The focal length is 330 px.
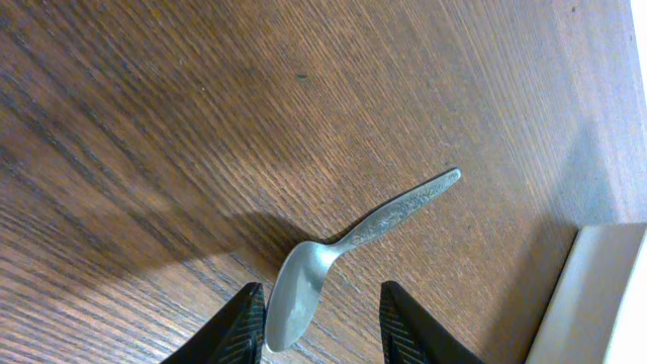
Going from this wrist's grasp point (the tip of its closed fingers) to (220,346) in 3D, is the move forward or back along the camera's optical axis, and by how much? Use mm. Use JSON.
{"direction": "back", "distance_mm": 35}

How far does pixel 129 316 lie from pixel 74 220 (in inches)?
1.25

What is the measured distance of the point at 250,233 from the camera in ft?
0.37

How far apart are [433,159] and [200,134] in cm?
11.2

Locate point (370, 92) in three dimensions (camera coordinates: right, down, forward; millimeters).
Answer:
(19, -38, 138)

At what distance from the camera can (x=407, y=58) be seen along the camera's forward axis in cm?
14.9

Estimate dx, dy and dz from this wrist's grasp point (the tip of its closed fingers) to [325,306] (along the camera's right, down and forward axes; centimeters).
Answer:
(0.1, 1.7, 3.8)

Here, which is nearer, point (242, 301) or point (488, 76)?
point (242, 301)

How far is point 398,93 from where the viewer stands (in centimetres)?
14.8

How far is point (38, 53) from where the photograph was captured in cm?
8.0

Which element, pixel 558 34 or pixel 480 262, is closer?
pixel 480 262

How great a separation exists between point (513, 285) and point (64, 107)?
0.25 metres

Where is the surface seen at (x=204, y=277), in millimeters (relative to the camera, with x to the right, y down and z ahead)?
(-39, 31, 106)

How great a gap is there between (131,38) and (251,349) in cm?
8.9

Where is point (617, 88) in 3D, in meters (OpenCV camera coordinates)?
(0.274, -0.089, 0.305)

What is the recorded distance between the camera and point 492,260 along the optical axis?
203mm

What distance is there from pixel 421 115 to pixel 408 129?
0.01 metres

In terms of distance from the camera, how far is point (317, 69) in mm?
123

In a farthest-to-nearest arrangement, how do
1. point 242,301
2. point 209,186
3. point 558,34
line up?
point 558,34 → point 209,186 → point 242,301

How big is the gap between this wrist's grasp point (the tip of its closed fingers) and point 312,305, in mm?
37

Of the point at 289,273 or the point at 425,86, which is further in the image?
the point at 425,86

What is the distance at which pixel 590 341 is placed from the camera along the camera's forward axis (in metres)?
0.21

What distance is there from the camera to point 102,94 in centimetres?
8.7

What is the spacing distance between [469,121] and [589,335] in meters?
0.17

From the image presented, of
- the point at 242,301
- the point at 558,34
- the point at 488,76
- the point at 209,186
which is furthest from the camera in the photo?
the point at 558,34

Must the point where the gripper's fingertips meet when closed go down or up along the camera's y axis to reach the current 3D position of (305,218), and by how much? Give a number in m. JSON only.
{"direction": "up", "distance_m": 0.020}

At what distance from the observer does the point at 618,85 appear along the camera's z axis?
12.06 inches
